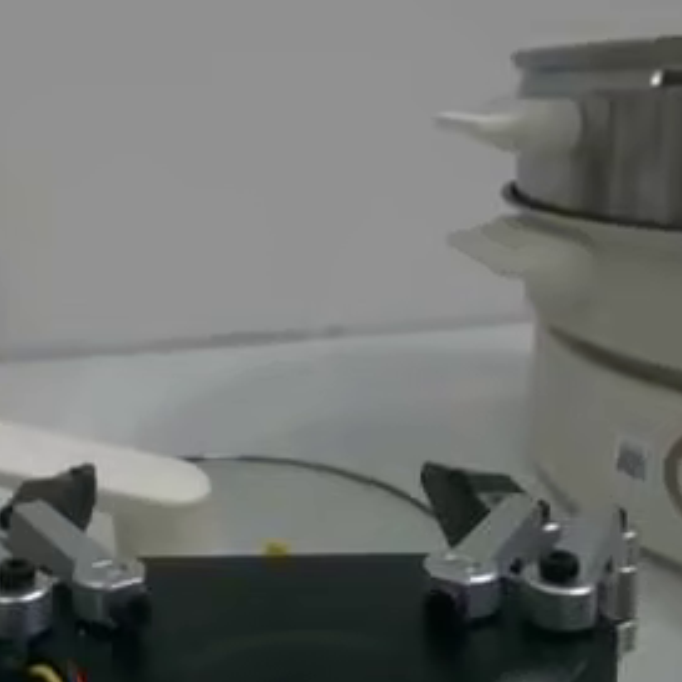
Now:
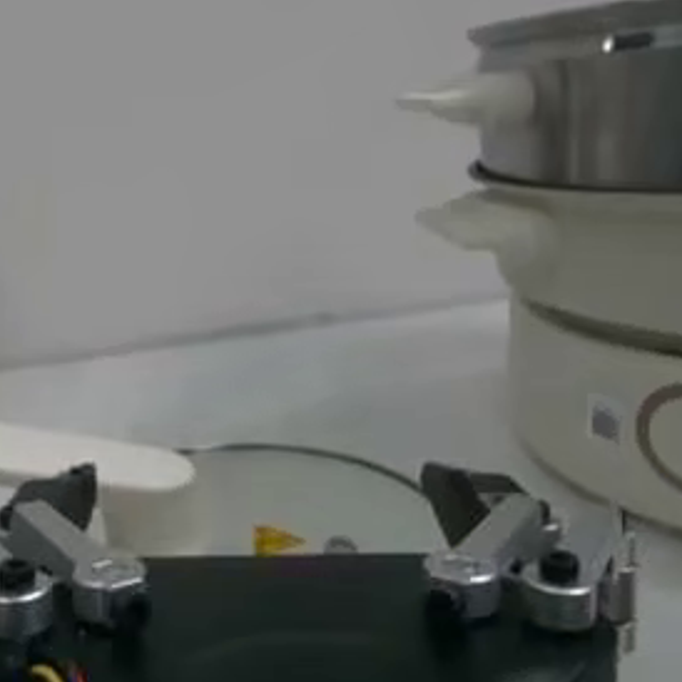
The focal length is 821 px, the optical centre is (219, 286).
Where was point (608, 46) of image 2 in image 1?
[656, 80]
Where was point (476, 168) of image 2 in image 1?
[510, 191]
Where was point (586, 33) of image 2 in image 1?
[634, 66]
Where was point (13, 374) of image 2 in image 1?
[16, 367]
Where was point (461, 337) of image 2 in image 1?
[472, 358]
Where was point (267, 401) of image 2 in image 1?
[275, 412]
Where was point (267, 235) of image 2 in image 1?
[281, 242]
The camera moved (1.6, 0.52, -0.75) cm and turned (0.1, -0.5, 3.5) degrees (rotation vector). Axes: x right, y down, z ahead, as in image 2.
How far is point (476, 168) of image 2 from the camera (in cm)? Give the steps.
Match in image 1: (510, 191)
Lens distortion: small
Without the rotation = (510, 191) rotated by (-0.1, 0.5, -3.5) degrees = (512, 174)
Disparity in x = 512 - 476 = 36 px
Pixels from centre = 512 - 219 = 293 px
Depth = (focal length * move right - pixels from centre * move ahead) / disparity = (821 * 1.6 - 293 * (-0.75)) / 36 = (1313.6 - (-219.75)) / 36 = 1533.35 / 36 = 42.6 cm
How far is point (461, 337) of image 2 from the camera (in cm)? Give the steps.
Match in image 1: (472, 358)
Lens distortion: small
Without the rotation = (472, 358) rotated by (-0.1, 0.5, -3.5) degrees = (484, 344)
Disparity in x = 484 - 461 = 23 px
Pixels from centre = 484 - 219 = 265 px
Depth = (focal length * move right - pixels from centre * move ahead) / disparity = (821 * 1.6 - 265 * (-0.75)) / 23 = (1313.6 - (-198.75)) / 23 = 1512.35 / 23 = 65.8 cm
